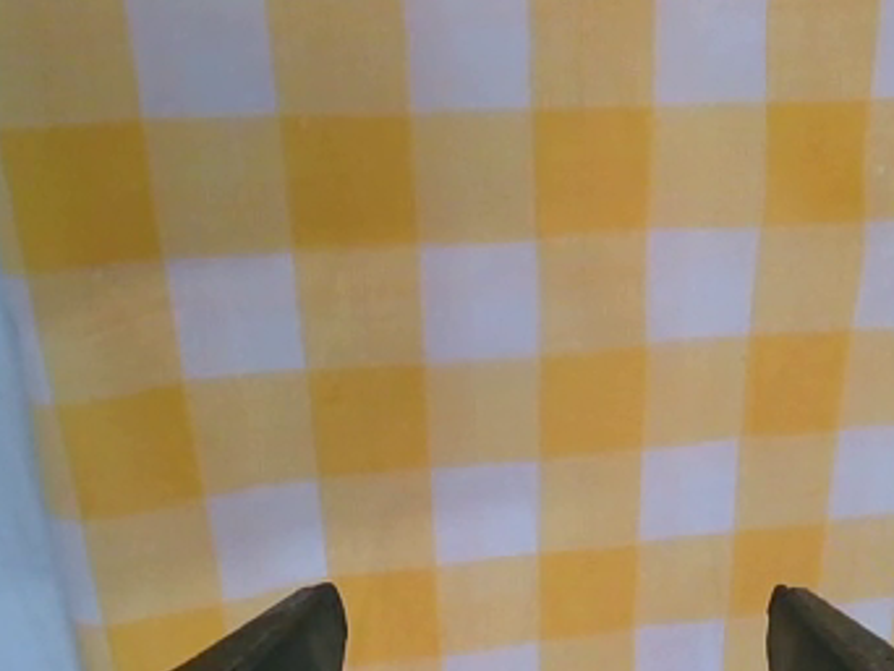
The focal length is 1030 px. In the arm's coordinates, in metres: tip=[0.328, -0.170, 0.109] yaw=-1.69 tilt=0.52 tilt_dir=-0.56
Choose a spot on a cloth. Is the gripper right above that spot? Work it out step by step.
Cloth: at (560, 249)
Going straight down, the gripper lands at: (462, 407)
Gap right in the picture ≈ 0.022 m
Gap up in the picture ≈ 0.034 m
Picture right, in the arm's axes = (cos(yaw), sin(yaw)) = (cos(-1.69), sin(-1.69)) = (-0.119, -0.993)
Picture up, in the arm's axes = (-sin(yaw), cos(yaw)) = (0.993, -0.119)
Move = gap right × picture right + gap up × picture up = 0.022 × (-0.119, -0.993) + 0.034 × (0.993, -0.119) = (0.031, -0.026) m
Target = tip + move = (0.328, -0.170) + (0.031, -0.026) = (0.359, -0.196) m
Distance to move = √(0.031² + (-0.026)²) = 0.040 m
Lined up (within 0.02 m)? 0.040 ≥ 0.02, so no
